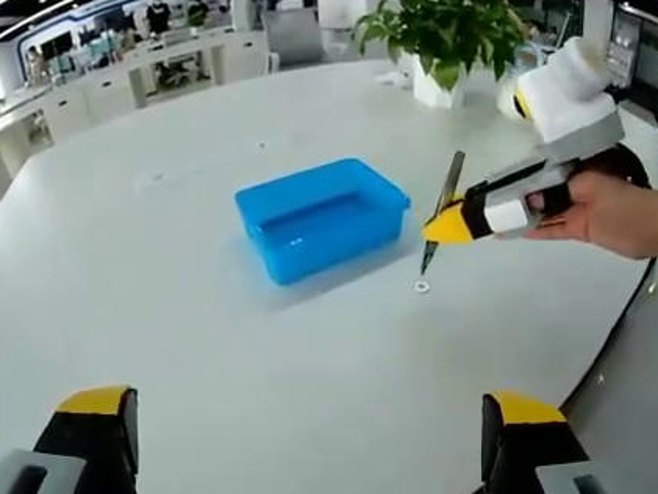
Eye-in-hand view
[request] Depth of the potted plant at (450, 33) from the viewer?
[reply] 51.1 centimeters
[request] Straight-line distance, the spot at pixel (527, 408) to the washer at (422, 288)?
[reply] 24.7 centimeters
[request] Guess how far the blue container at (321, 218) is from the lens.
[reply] 41.5 centimeters
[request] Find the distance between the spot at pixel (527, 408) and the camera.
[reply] 8.6 centimeters
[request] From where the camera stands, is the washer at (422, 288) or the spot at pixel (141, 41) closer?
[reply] the washer at (422, 288)
